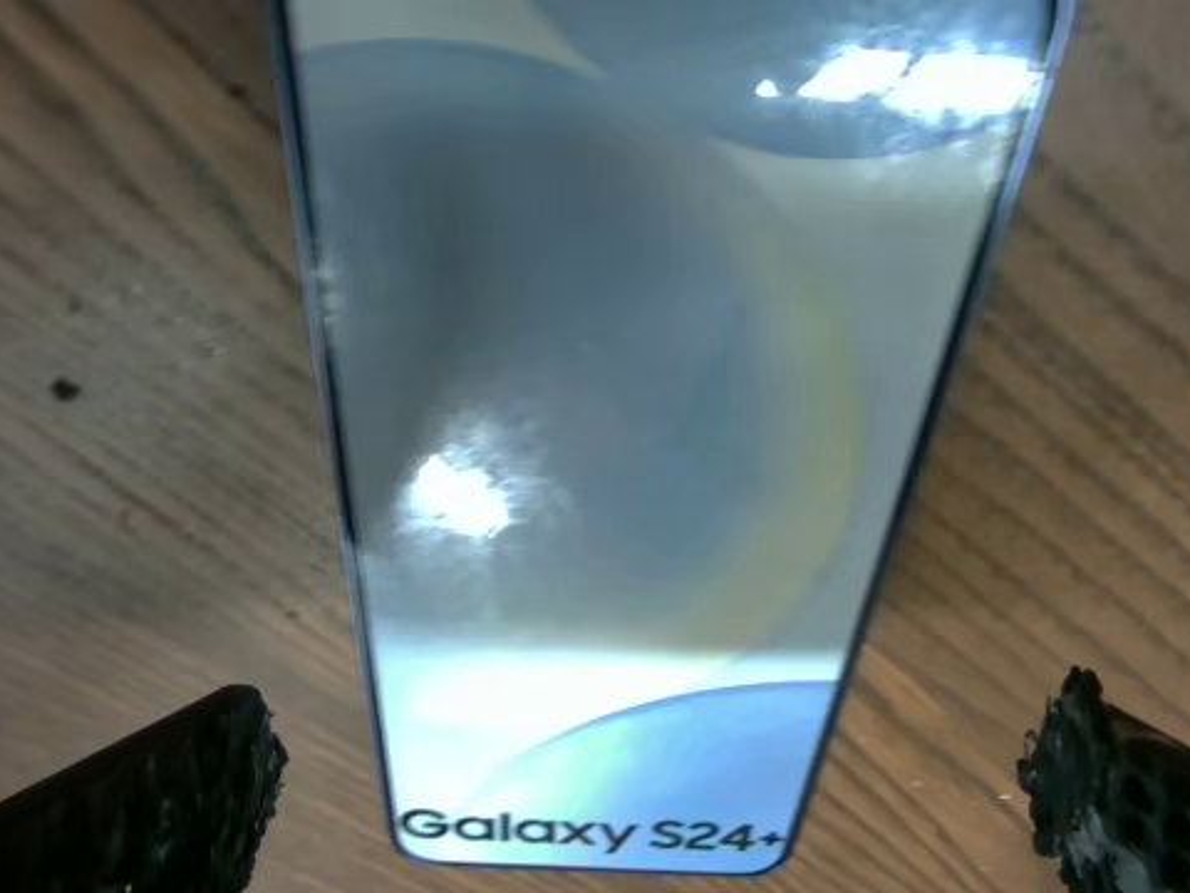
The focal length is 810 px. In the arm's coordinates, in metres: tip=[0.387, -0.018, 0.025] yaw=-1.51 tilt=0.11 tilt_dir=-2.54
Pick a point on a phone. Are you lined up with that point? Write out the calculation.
Phone: pixel (653, 199)
Where the gripper would land: (653, 597)
Offset right in the image ≈ 0.000 m
Offset up in the image ≈ 0.056 m
Image right, in the arm's axes = (cos(yaw), sin(yaw)) = (cos(-1.51), sin(-1.51)) = (0.061, -0.998)
Image up, in the arm's axes = (-sin(yaw), cos(yaw)) = (0.998, 0.061)
Move = offset right × image right + offset up × image up = 0.000 × (0.061, -0.998) + 0.056 × (0.998, 0.061) = (0.056, 0.003) m
Target = tip + move = (0.387, -0.018) + (0.056, 0.003) = (0.443, -0.015) m
Length of the move = √(0.056² + 0.003²) = 0.056 m
Lined up (within 0.02 m)? 0.056 ≥ 0.02, so no
